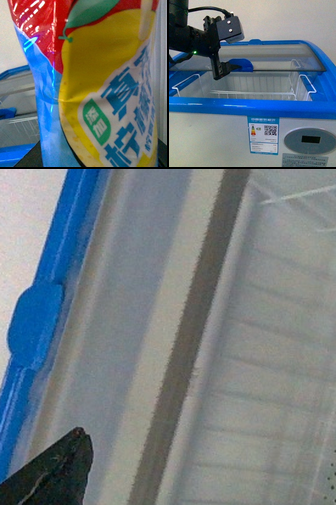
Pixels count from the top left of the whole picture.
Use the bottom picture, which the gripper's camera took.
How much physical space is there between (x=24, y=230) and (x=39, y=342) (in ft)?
0.39

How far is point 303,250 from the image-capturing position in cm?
48.4

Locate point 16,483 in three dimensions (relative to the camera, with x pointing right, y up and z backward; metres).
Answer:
(-0.025, -0.024, -0.084)

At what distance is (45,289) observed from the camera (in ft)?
1.46

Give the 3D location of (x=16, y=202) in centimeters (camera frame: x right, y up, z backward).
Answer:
(-13.9, 12.5, -47.9)

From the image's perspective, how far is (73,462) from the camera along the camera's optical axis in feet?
0.31

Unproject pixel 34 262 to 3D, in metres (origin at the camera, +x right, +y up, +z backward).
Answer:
(-0.124, 0.071, -0.485)

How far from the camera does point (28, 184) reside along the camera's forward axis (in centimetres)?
48.2

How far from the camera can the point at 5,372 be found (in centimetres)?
47.9

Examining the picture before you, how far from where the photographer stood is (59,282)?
1.496 feet

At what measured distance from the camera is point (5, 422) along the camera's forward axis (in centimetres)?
46.2

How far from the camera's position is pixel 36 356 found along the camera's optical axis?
1.415ft

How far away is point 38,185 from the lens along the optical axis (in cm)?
48.5
